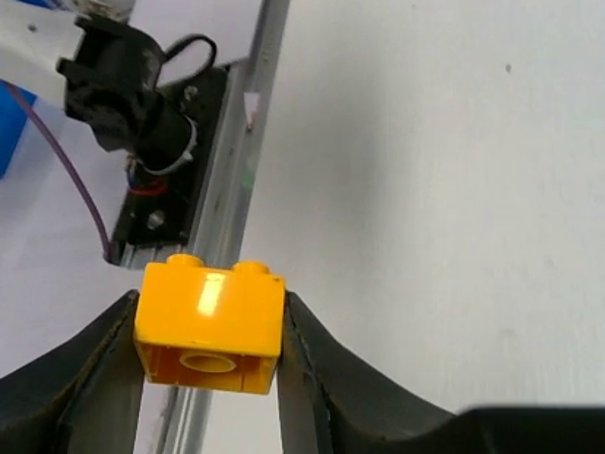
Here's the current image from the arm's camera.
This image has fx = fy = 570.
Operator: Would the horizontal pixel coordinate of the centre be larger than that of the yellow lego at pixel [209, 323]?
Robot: Yes.
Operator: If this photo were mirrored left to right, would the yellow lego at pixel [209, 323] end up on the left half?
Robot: No.
